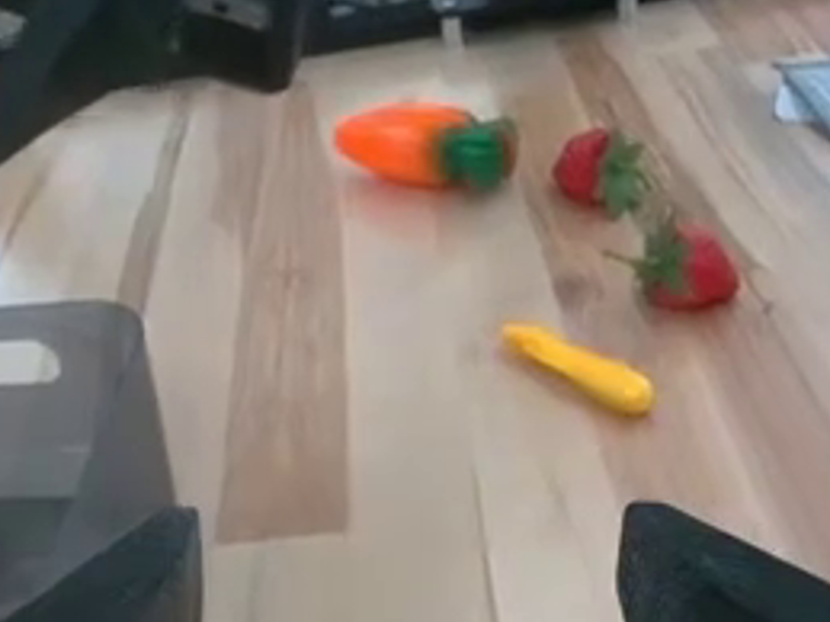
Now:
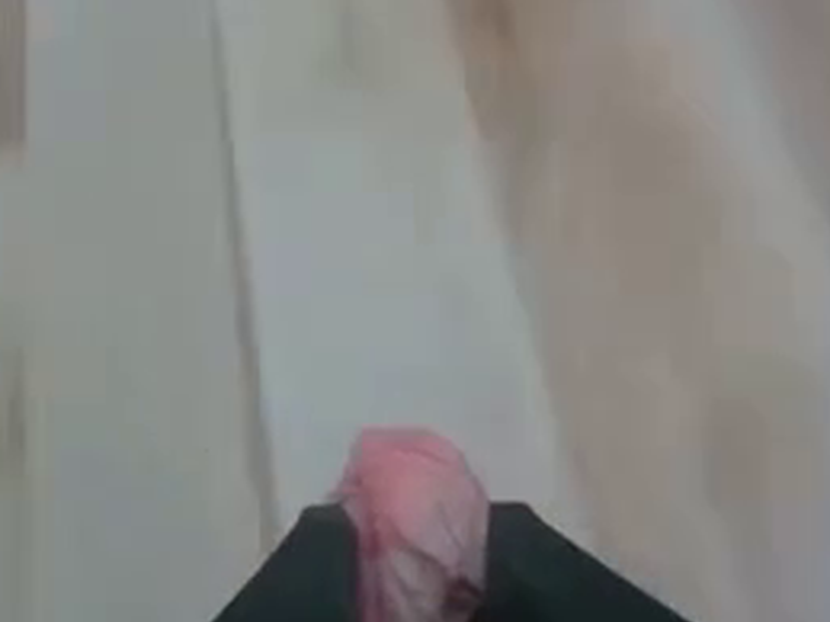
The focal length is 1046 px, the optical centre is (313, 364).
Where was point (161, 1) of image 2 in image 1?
[438, 466]
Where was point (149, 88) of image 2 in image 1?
[430, 515]
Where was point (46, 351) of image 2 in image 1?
out of view
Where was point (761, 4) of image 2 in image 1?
[799, 539]
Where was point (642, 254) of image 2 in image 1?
out of view
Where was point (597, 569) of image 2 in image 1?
on the gripper
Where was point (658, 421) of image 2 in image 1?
out of view
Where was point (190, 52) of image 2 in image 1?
[457, 500]
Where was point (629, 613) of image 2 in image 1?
on the gripper
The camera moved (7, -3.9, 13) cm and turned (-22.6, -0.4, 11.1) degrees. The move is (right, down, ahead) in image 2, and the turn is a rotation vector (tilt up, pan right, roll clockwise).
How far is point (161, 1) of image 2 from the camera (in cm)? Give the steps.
Same point in image 1: (438, 466)
Lens distortion: small
Without the rotation = (438, 466) rotated by (22.6, 0.4, -11.1) degrees = (428, 17)
Disparity in x = 428 - 161 = 267 px
Pixels from centre = 428 - 313 = 115 px
Depth = (focal length * move right - pixels from centre * move ahead) / disparity = (1046 * 7 - 115 * 13) / 267 = (7322 - 1495) / 267 = 5827 / 267 = 21.8 cm
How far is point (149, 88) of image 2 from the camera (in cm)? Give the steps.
Same point in image 1: (430, 515)
Lens distortion: small
Without the rotation = (430, 515) rotated by (22.6, 0.4, -11.1) degrees = (427, 71)
Disparity in x = 427 - 149 = 278 px
Pixels from centre = 427 - 313 = 114 px
Depth = (focal length * move right - pixels from centre * move ahead) / disparity = (1046 * 7 - 114 * 13) / 278 = (7322 - 1482) / 278 = 5840 / 278 = 21.0 cm
